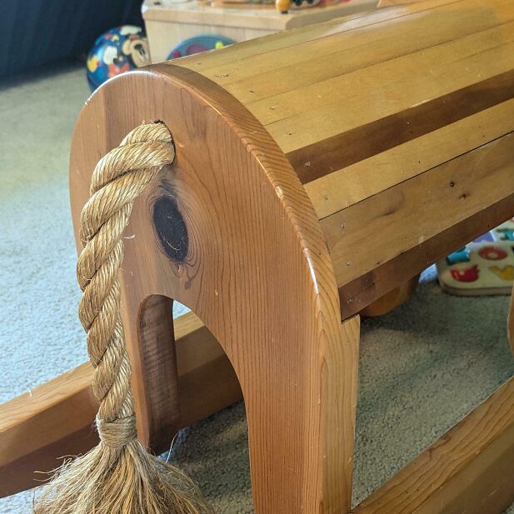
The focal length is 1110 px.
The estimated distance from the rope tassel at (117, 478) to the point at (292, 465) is 14.1 cm.
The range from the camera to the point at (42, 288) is 121.5 cm.
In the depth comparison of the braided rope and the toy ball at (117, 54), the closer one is the braided rope.
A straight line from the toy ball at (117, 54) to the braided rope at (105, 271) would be 114.2 cm long.
